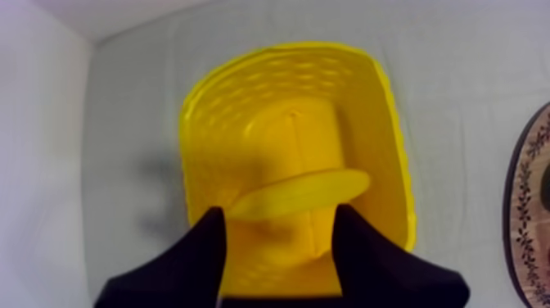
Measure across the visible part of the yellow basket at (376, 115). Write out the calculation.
Actual size ≈ 18.5 cm
Edge pixels: (184, 185), (407, 157)
Apparent size = √((407 - 184)² + (185 - 157)²) = 225 px
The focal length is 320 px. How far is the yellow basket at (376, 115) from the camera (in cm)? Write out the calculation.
Distance = focal length · actual size / apparent size = 320 · 18.5 / 225 = 26.3 cm
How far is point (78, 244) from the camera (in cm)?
41.1
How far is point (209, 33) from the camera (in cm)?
42.6
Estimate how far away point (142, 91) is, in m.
0.430
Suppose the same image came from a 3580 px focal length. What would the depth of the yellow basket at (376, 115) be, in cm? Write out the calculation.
Distance = focal length · actual size / apparent size = 3580 · 18.5 / 225 = 294.4 cm
